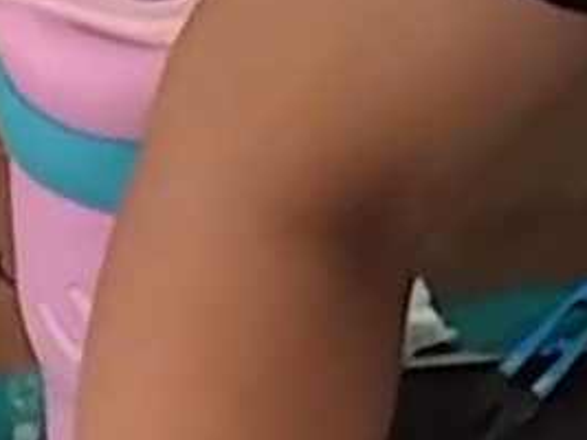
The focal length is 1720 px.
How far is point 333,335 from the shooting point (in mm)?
407

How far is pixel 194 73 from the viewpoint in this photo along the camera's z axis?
39.4cm

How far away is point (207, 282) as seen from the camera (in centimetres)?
38.6

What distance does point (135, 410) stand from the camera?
15.57 inches

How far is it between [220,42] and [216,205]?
37mm

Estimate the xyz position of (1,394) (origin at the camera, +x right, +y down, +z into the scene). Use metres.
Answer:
(-0.126, 0.076, 0.734)

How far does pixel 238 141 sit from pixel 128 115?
0.134 metres

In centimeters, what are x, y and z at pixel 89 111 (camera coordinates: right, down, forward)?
(-6.1, -3.3, 51.3)

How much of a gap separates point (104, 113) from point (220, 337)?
143mm

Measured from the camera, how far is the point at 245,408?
39.3 cm

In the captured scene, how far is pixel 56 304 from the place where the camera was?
0.576m

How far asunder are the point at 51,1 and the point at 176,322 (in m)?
0.156

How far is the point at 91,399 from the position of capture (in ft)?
1.352

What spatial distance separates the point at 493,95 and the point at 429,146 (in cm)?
1.9

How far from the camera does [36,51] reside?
1.682 ft

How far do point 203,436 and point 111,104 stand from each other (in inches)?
5.88

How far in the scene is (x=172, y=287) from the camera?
0.392m

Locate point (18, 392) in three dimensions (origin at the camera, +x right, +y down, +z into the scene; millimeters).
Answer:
(-118, 75, 735)
